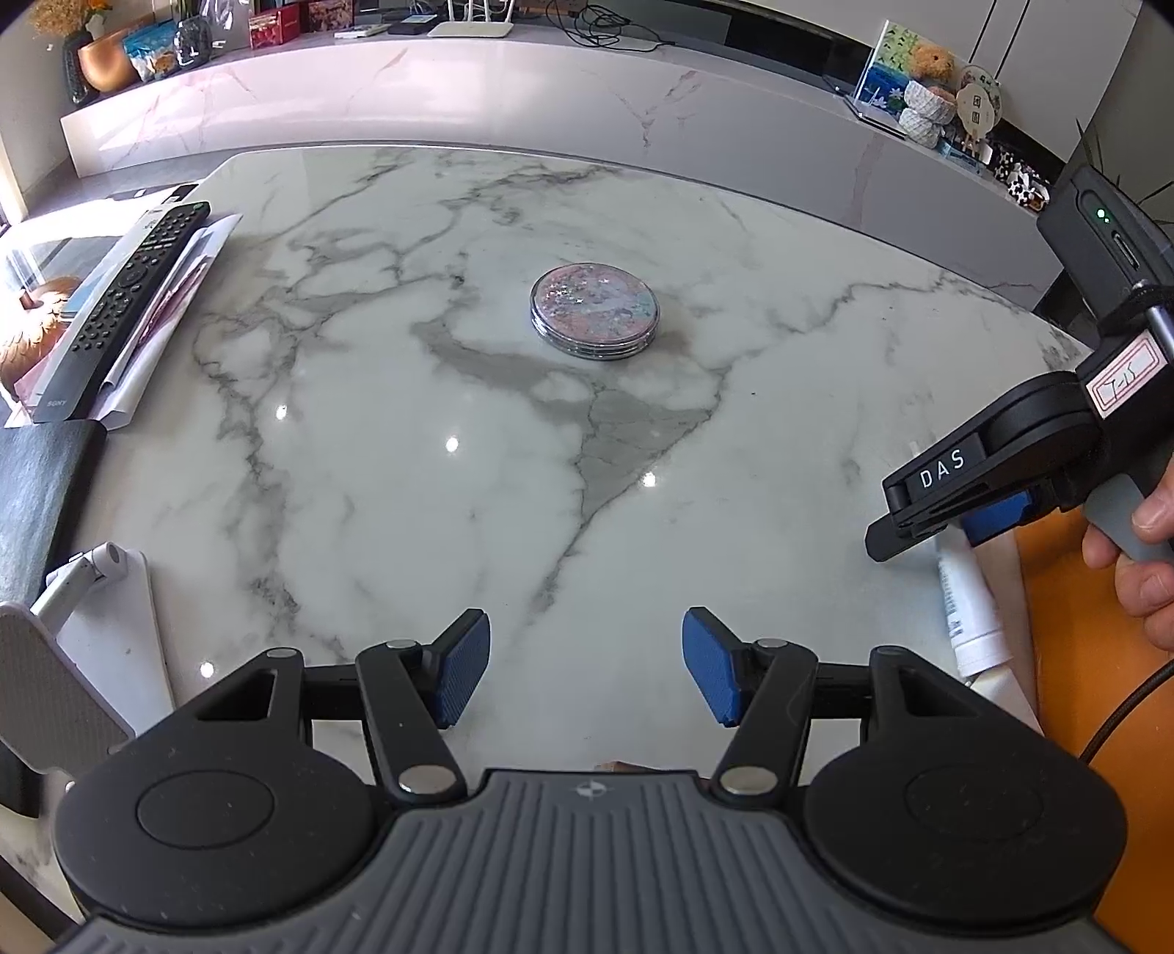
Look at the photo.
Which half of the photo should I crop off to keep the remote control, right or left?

right

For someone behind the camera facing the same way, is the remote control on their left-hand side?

yes

